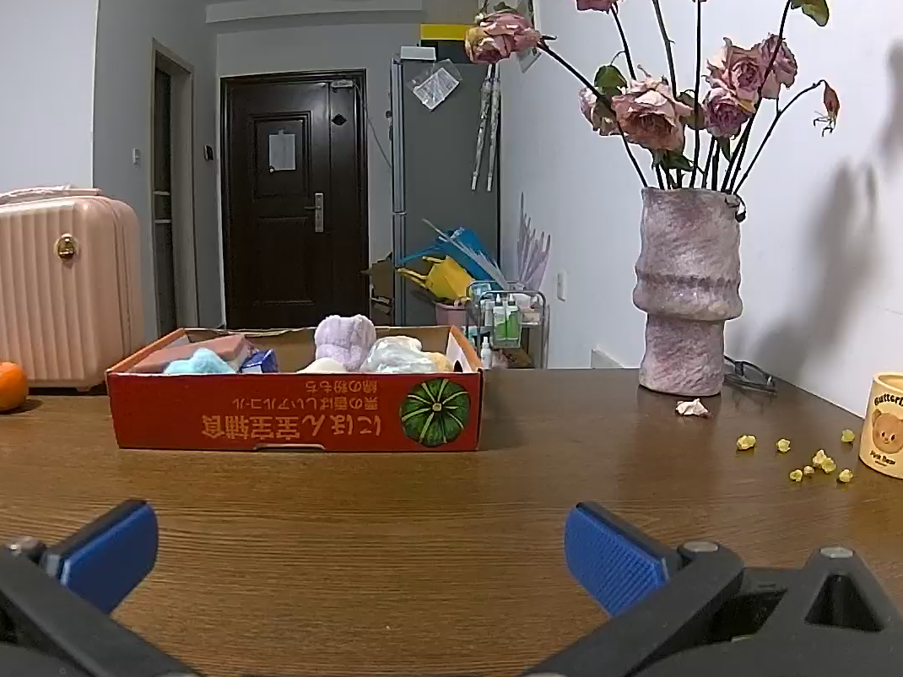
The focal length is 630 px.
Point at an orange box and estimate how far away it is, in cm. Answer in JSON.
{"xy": [284, 410], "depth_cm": 53.1}
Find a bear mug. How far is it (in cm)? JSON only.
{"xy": [899, 418], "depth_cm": 39.6}
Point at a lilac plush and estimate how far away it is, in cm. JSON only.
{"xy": [345, 341], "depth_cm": 57.7}
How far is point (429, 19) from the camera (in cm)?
368.7
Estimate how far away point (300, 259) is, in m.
5.11
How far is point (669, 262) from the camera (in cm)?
65.1
